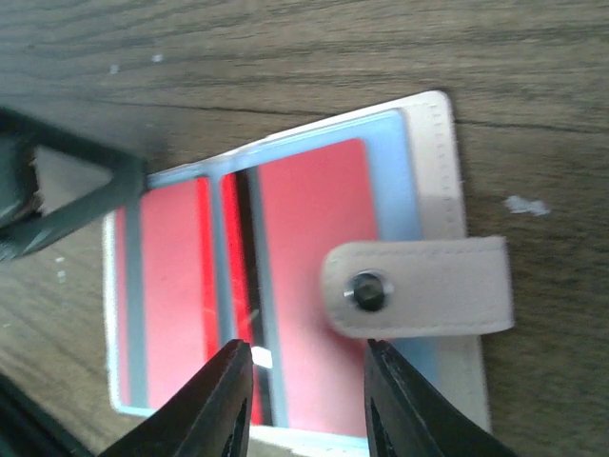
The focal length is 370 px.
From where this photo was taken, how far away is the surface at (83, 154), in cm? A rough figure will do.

14

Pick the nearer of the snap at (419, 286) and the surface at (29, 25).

snap at (419, 286)

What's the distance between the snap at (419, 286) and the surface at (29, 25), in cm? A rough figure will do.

28

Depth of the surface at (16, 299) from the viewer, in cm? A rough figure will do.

24

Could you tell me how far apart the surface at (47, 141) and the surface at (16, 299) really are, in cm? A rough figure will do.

15

